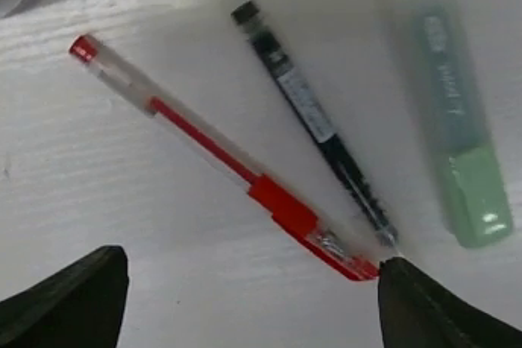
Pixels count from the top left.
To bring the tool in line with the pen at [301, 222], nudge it right.
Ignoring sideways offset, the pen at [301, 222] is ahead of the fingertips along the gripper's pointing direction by 63mm.
